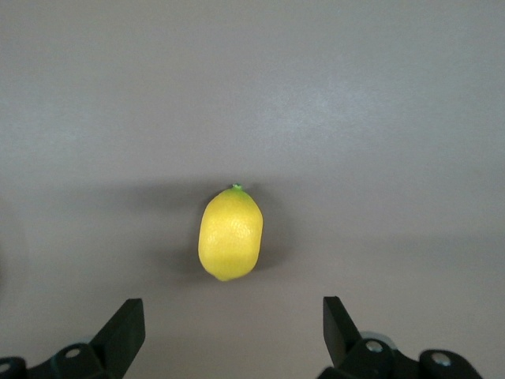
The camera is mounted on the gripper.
Question: L/R offset to the lemon from the tips in cm?
Answer: left by 0.7

Question: How far should I advance the hand so its fingertips are level with the lemon in cm?
Answer: 10.7

